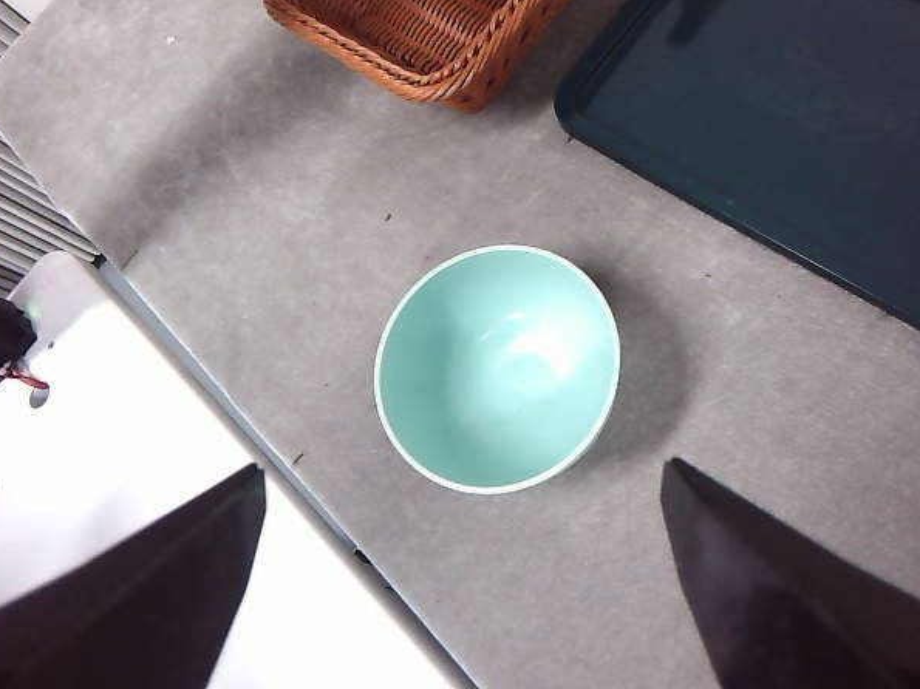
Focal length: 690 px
Estimate the left/right move needed to align the gripper with the teal bowl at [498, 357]. Report lengths in inches. Answer: 0.7 right
Estimate the left/right move needed to align the gripper with the dark tray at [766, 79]. Report lengths in inches. Answer: 6.3 right
Estimate the left/right move needed to align the gripper with the basket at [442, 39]. Report lengths in inches. Answer: 0.5 left
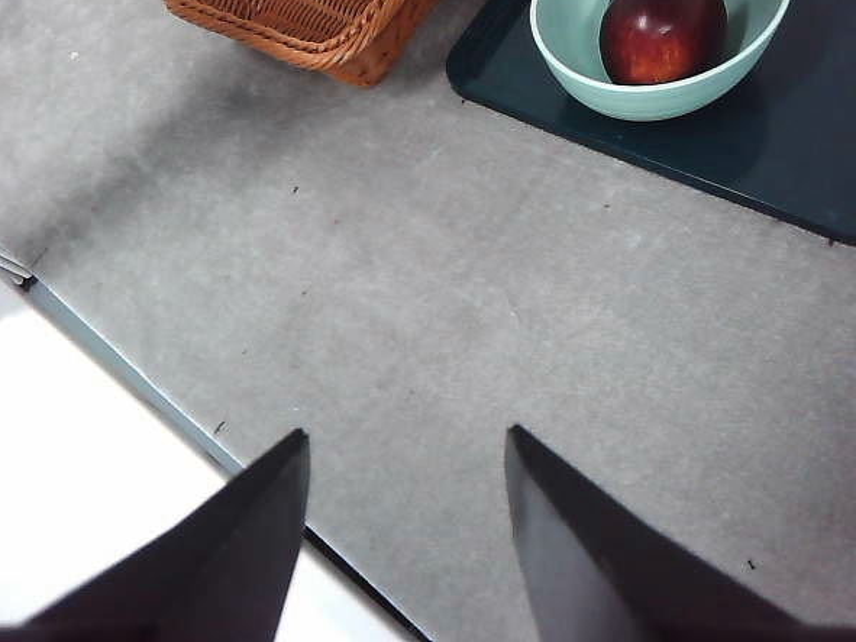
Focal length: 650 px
Estimate the left/right move needed to align the gripper with the basket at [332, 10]. Report lengths in inches. Answer: 2.0 left
Estimate the left/right move needed to align the gripper with the dark tray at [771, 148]. Report lengths in inches. Answer: 7.2 right
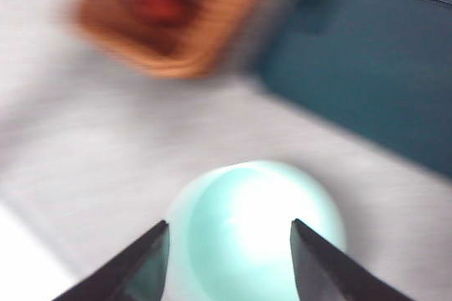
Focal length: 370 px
Estimate the left/right move needed to align the gripper with the teal bowl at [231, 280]. Report lengths in inches. Answer: 0.1 right
